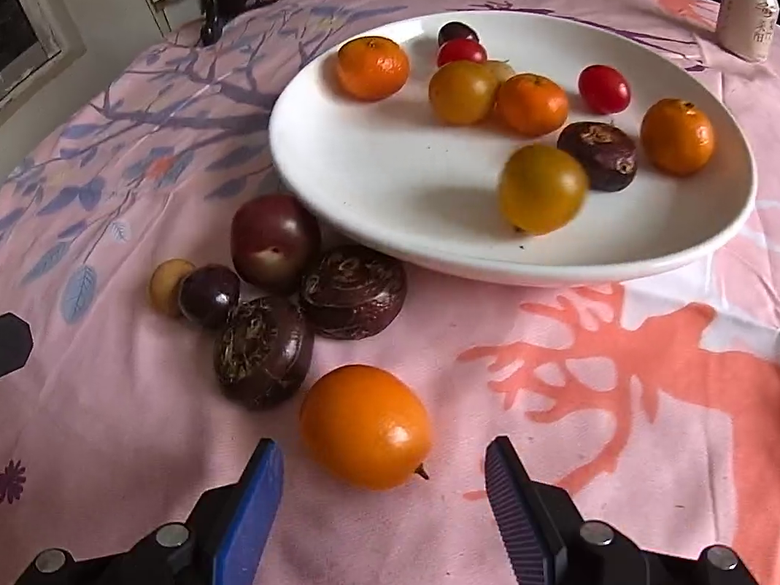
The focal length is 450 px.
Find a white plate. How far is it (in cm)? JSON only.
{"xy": [403, 181], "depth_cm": 20.7}
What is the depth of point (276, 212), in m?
0.168
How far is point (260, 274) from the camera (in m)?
0.173
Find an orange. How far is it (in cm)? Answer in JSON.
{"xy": [363, 425], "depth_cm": 12.4}
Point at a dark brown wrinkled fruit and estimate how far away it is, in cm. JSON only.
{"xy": [354, 290], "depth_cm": 15.8}
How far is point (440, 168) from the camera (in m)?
0.209
